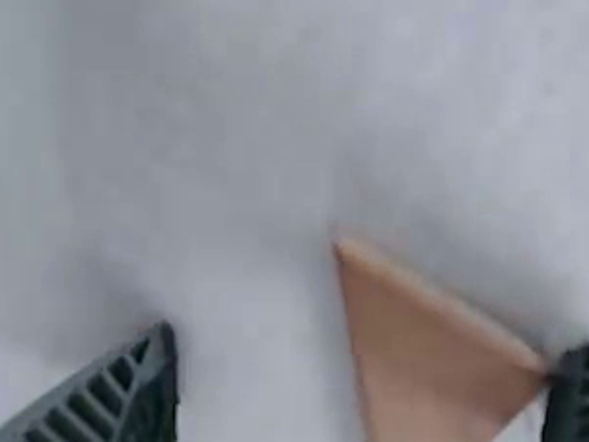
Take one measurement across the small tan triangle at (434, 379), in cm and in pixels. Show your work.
Physical size ≈ 2.4 cm
Edges: (356, 393), (544, 360)
Size in the image = √((544 - 356)² + (393 - 360)²) = 191 px
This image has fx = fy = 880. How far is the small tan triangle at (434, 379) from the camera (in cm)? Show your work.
Distance = focal length · physical size / size in the image = 880 · 2.4 / 191 = 11.1 cm
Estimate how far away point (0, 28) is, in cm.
9.7
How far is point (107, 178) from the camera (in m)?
0.10
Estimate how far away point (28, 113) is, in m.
0.10
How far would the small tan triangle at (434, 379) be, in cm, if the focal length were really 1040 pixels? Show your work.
Distance = focal length · physical size / size in the image = 1040 · 2.4 / 191 = 13.1 cm
